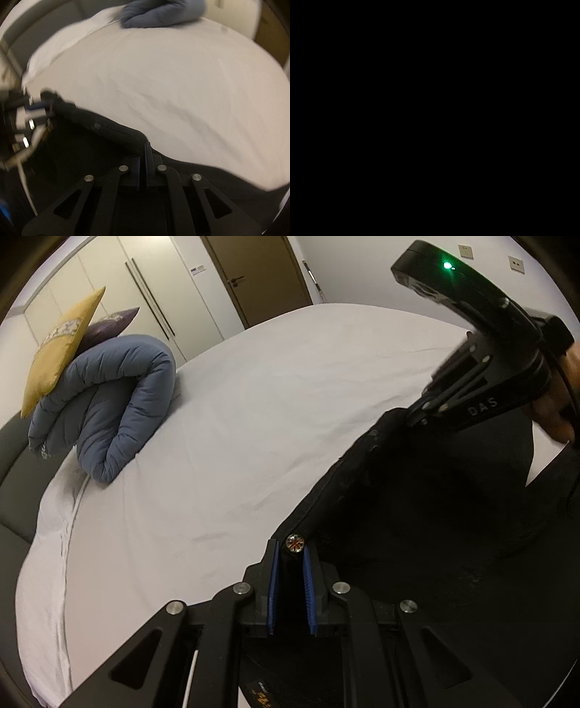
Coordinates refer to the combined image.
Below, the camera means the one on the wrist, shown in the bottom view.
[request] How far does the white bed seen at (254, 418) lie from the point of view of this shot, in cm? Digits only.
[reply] 41.1
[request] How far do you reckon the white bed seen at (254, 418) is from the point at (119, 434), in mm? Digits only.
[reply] 492
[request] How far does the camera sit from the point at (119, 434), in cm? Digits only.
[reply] 54.8
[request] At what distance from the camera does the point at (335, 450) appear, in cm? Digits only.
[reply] 29.0
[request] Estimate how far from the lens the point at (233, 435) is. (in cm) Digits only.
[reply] 40.3
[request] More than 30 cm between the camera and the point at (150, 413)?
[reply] yes
